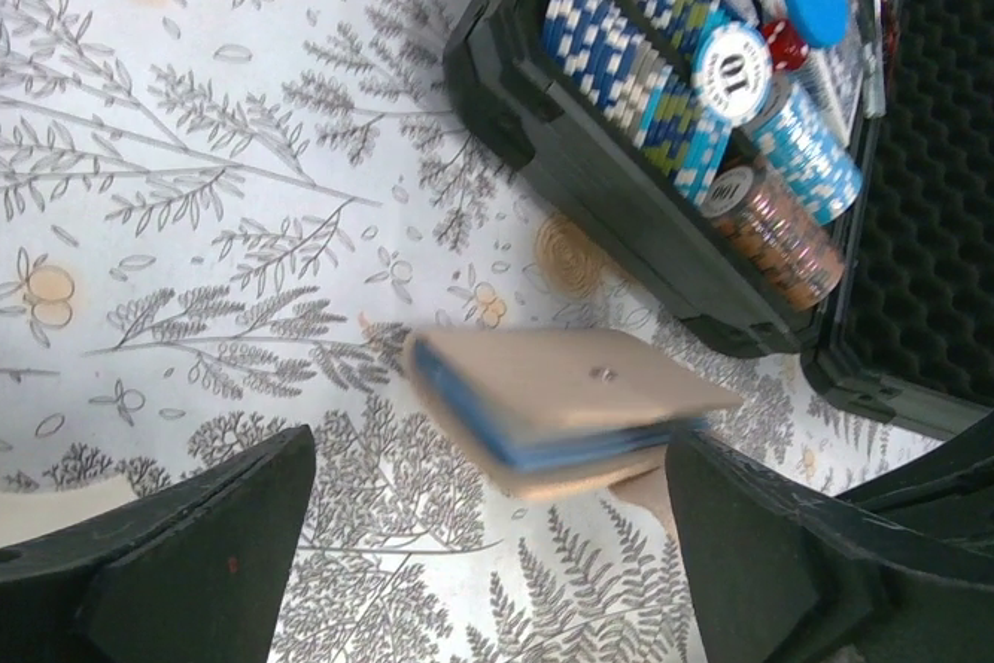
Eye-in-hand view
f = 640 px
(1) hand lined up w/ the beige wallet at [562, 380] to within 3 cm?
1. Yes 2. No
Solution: 2.
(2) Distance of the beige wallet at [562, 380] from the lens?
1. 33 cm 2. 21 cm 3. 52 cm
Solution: 2.
